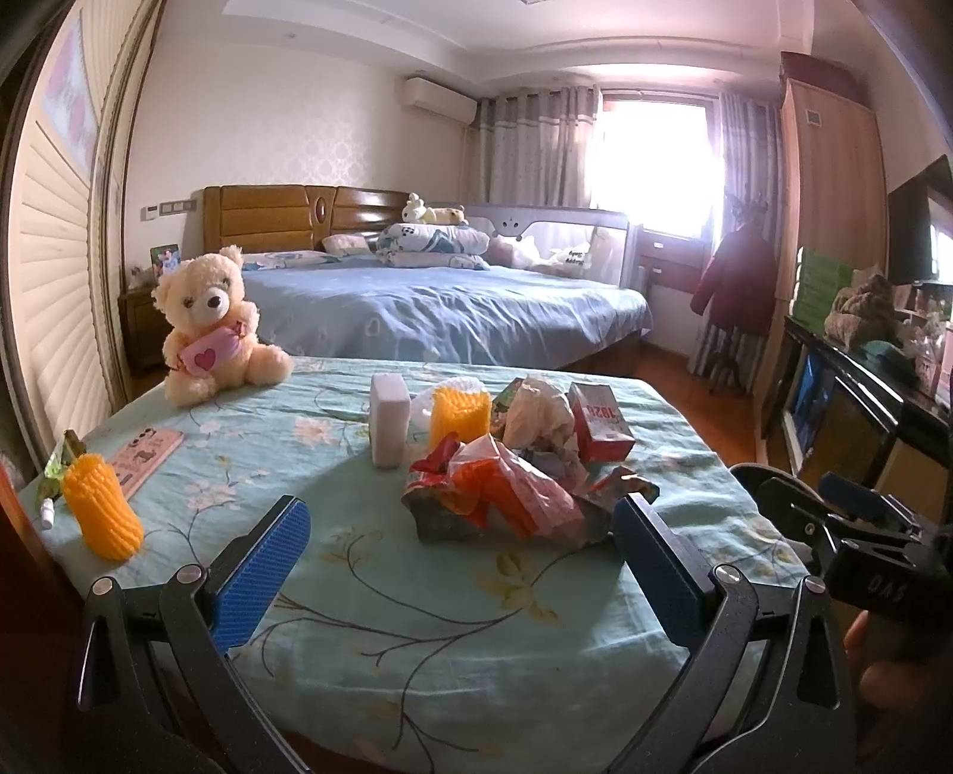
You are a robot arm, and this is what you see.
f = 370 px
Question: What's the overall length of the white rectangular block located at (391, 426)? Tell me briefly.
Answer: 90 millimeters or so.

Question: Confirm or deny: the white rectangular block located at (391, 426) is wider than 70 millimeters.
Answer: Nope.

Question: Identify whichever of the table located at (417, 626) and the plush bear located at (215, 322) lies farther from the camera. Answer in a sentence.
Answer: The plush bear lies farther out.

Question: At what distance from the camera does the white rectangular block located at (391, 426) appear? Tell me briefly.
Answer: Estimated at 318 millimeters.

